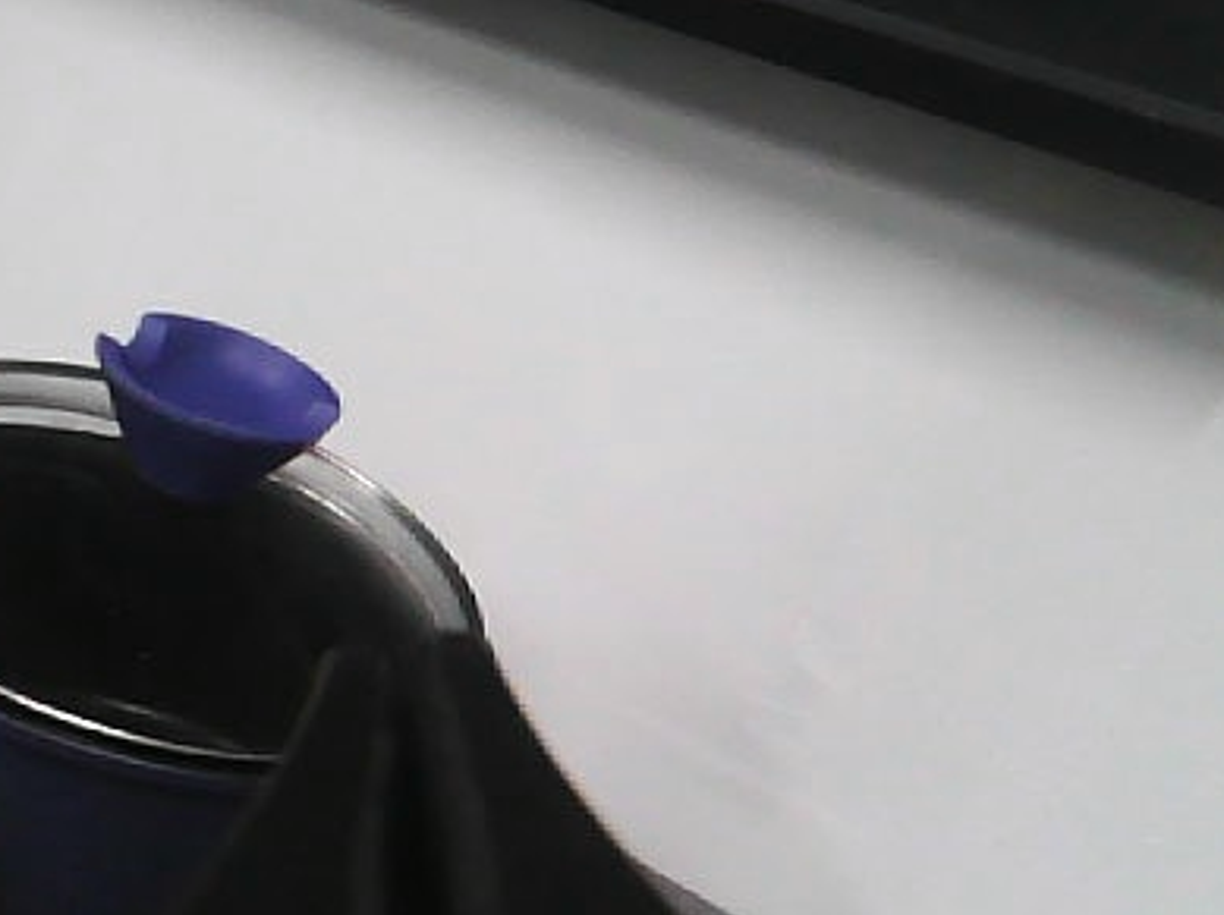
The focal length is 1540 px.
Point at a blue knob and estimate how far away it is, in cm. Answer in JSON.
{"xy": [215, 407], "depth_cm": 39.1}
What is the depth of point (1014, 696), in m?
0.547
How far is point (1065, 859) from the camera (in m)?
0.544
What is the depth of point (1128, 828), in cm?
53.4
